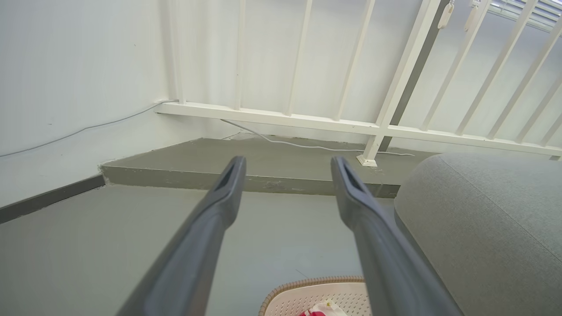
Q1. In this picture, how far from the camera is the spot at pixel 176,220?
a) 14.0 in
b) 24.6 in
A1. b) 24.6 in

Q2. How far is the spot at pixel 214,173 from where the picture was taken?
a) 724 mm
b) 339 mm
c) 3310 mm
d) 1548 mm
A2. a) 724 mm

